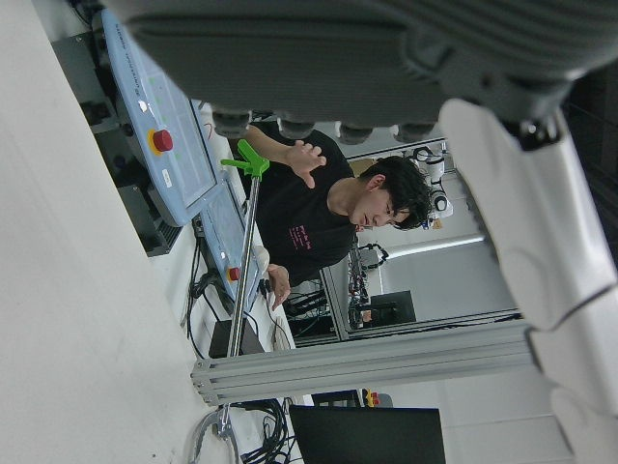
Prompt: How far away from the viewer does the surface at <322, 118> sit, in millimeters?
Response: 101mm.

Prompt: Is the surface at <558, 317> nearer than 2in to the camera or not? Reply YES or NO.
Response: NO.

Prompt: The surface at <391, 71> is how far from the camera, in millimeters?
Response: 86mm.

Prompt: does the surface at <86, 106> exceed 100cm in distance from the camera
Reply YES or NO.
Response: NO.

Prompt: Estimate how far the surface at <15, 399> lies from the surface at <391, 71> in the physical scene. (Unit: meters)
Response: 0.405m.

